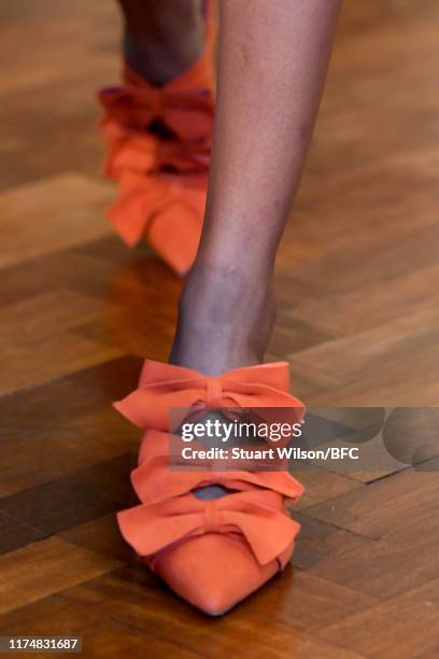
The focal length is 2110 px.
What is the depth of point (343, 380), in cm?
155.8
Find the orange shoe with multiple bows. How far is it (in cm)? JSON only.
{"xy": [216, 524], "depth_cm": 129.5}
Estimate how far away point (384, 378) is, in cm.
155.6
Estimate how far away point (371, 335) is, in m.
1.64
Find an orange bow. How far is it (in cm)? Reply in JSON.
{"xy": [204, 392], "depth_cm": 132.0}
